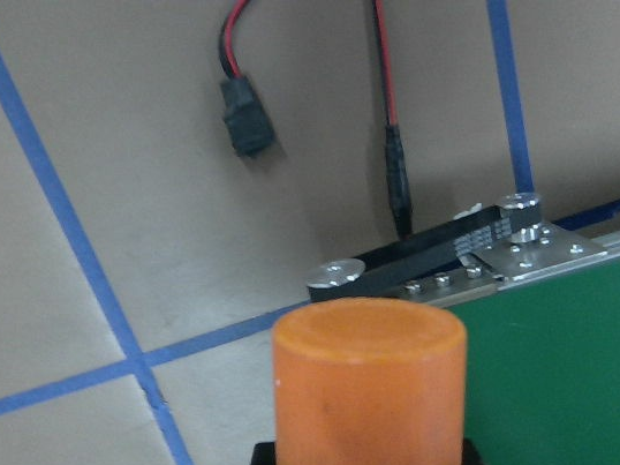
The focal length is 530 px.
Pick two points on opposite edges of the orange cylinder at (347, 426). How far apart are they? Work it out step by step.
Actual size: about 4.7 cm
Endpoints: (276, 426), (462, 426)
Apparent size = 462 - 276 = 186 px
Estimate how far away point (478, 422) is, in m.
0.263
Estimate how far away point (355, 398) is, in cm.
12.1
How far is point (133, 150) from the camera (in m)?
0.270
